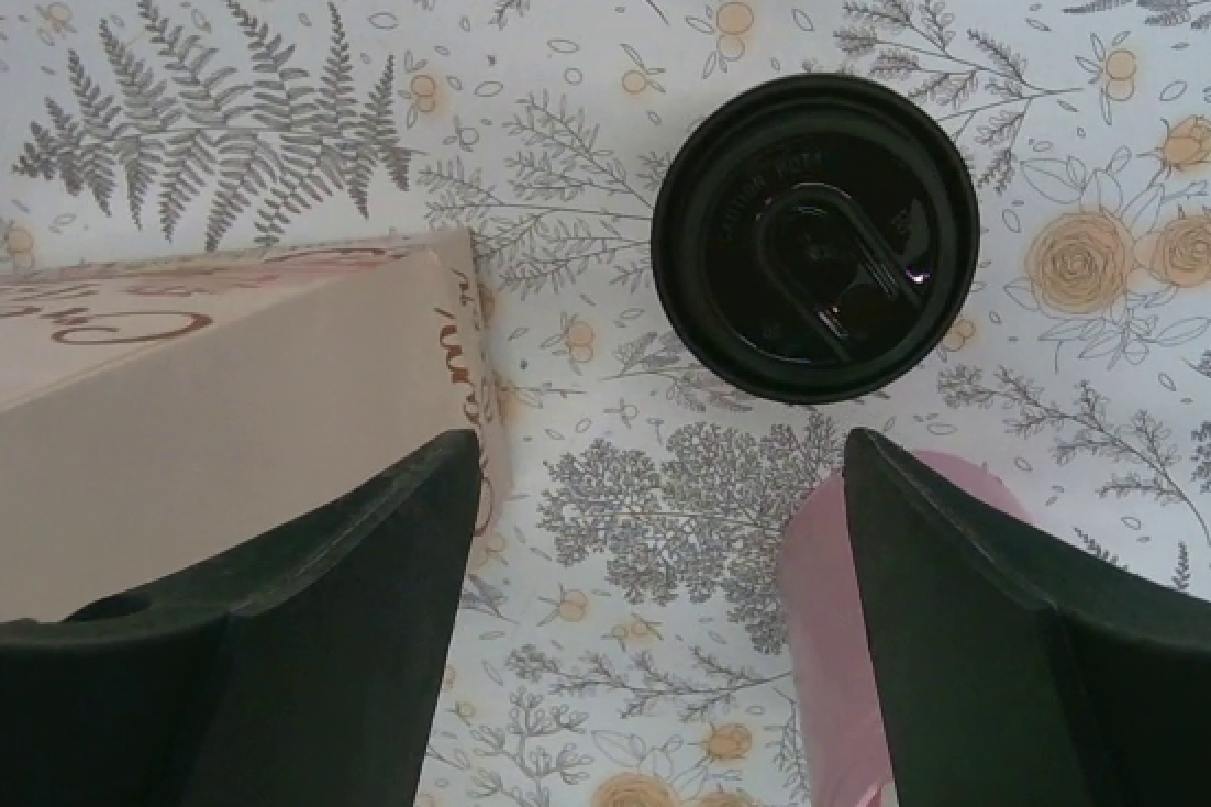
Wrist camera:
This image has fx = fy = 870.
I'd like the distance from the camera to the black lid @ (814, 227). [metres]
0.224 meters.

From this photo, how wide is the black lid @ (814, 227) (metres)?
0.086 meters.

